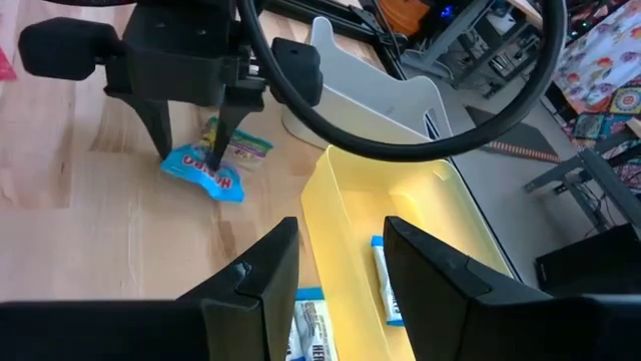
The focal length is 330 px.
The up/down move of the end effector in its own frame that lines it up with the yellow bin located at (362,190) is 8.7 centimetres down.
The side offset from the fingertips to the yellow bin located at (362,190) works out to 3.9 centimetres to the right.
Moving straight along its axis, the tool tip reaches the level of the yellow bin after 25.0 centimetres.
